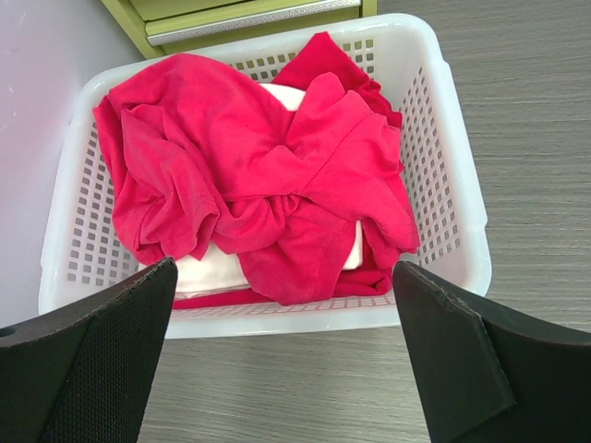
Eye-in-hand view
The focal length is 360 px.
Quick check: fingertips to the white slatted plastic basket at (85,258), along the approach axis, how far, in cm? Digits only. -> 10.7
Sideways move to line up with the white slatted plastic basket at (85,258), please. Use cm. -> left: 19.0
